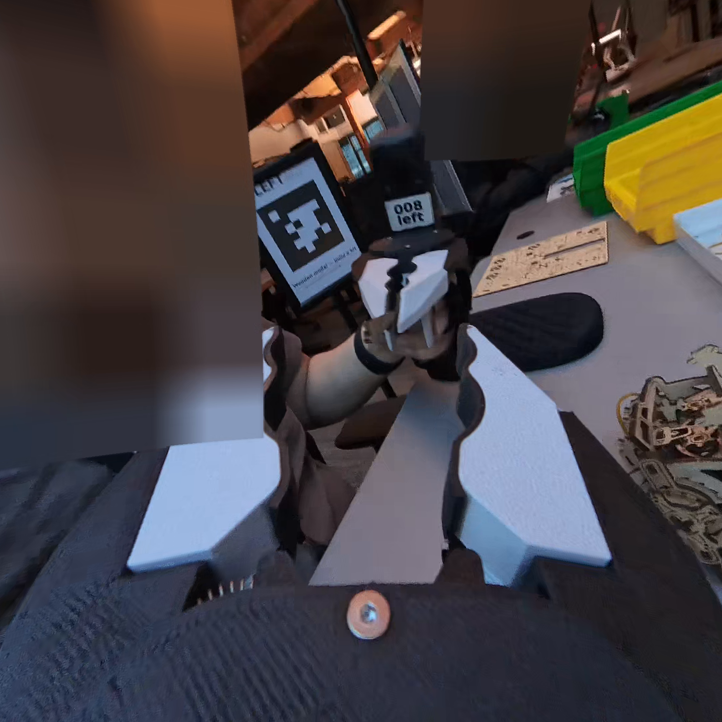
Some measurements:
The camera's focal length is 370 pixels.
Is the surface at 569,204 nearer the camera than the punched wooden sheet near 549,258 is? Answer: No
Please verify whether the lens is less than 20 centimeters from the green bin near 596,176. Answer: No
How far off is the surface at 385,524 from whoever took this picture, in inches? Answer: Looks like 11.0 inches.
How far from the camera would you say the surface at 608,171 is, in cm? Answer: Looks like 54.9 centimeters.
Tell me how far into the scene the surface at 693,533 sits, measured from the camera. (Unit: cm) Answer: Somewhere near 14.6 centimeters.
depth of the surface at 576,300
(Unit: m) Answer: Somewhere near 0.377 meters.
